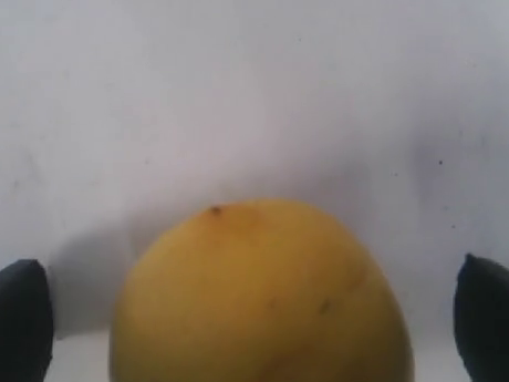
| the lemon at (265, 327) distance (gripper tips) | 3.9 centimeters |
